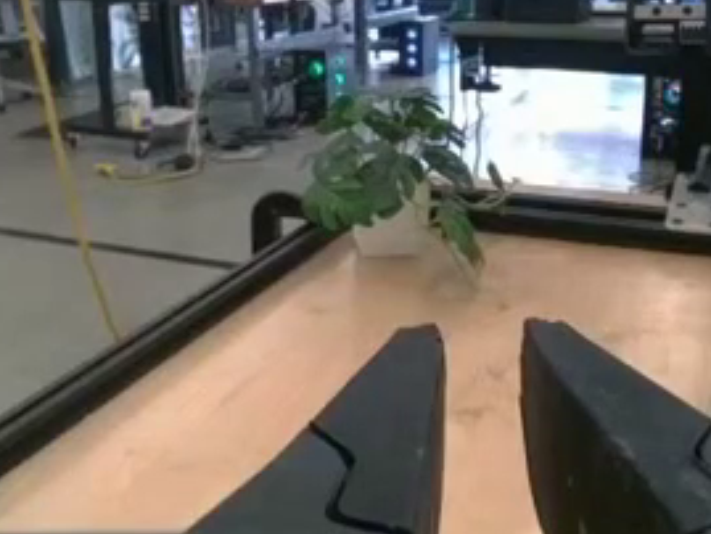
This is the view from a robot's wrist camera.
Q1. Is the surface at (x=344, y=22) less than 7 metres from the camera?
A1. Yes

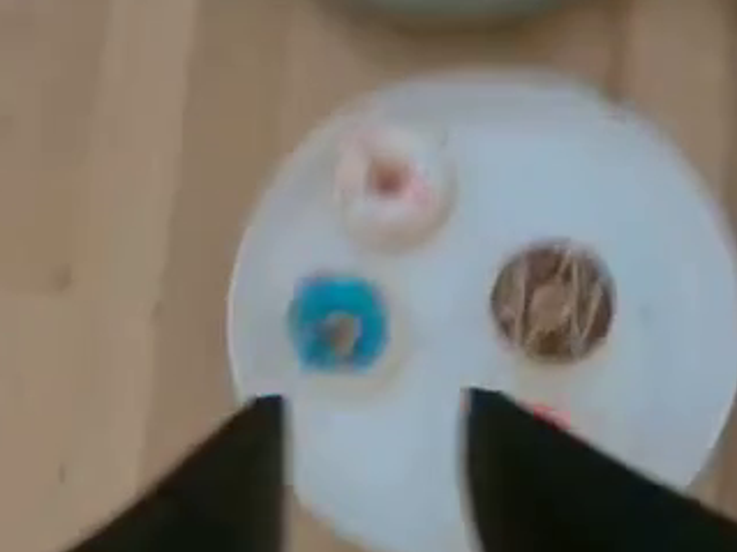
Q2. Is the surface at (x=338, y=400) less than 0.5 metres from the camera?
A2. Yes

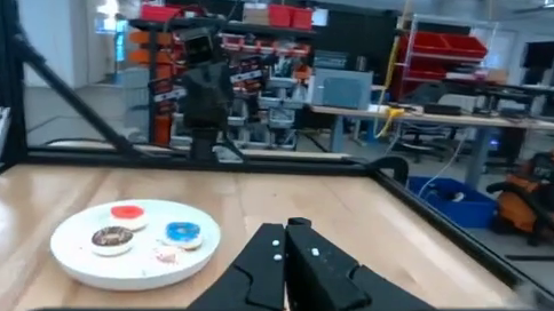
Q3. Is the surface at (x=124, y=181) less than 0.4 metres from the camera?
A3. No

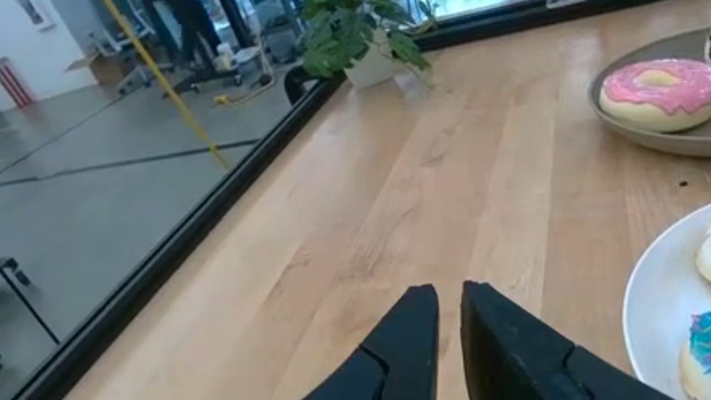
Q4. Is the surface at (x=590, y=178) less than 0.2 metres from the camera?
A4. No

